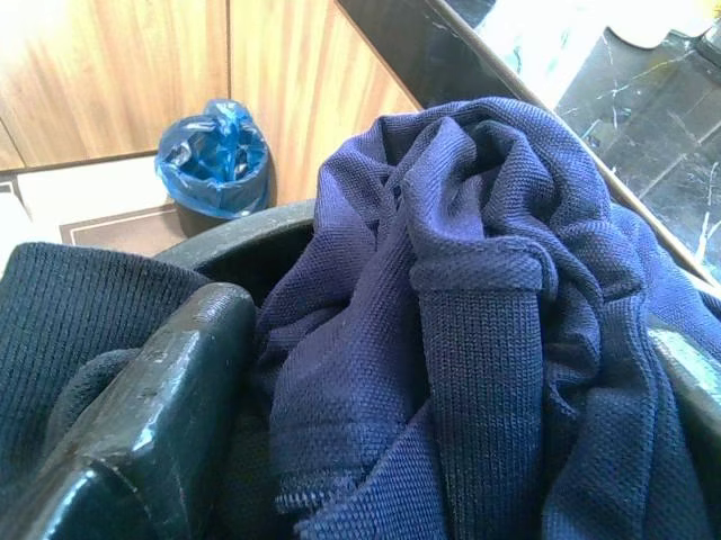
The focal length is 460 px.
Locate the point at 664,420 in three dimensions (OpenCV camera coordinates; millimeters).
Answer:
(41, 21, 62)

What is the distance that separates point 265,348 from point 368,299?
0.03 metres

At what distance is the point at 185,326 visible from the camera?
7.6 cm

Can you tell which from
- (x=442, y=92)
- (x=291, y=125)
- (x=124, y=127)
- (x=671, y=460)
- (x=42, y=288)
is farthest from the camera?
(x=124, y=127)

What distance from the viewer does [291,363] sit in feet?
0.26

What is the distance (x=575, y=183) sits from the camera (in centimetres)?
8.7

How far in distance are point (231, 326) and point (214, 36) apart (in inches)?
48.07

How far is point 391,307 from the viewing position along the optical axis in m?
0.07

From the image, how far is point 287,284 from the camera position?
10.1cm

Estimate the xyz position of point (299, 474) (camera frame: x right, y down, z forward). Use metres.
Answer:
(-0.009, 0.028, 0.062)

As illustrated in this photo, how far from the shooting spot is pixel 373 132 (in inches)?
5.20

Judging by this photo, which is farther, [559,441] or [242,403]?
[242,403]

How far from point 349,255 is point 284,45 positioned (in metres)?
0.86

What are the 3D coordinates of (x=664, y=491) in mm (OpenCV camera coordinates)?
(40, 29, 60)

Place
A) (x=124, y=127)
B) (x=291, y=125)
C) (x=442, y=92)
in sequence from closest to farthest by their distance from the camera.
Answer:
(x=442, y=92) < (x=291, y=125) < (x=124, y=127)

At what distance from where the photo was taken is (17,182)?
1.19 metres

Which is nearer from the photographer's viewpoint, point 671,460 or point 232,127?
point 671,460

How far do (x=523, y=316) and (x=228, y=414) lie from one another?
53 millimetres

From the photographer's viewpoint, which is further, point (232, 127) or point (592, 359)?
point (232, 127)

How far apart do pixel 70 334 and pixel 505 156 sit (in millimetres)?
92

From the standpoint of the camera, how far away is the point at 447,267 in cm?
6.8

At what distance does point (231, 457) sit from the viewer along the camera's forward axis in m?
0.08

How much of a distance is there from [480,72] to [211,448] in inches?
17.55
